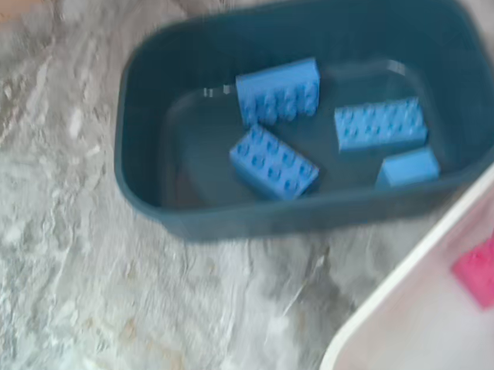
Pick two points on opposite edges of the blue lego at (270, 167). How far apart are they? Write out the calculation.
Physical size ≈ 3.8 cm
Edge pixels: (256, 188), (287, 145)
Size in the image = sqrt((287 - 256)^2 + (188 - 145)^2) = 53 px
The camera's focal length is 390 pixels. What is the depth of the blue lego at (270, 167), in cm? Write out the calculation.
Depth = focal length * physical size / size in the image = 390 * 3.8 / 53 = 28.0 cm
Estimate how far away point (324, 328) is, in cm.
26.2
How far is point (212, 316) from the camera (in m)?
0.28
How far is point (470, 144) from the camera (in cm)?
25.6
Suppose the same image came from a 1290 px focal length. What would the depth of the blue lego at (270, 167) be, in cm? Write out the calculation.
Depth = focal length * physical size / size in the image = 1290 * 3.8 / 53 = 92.5 cm
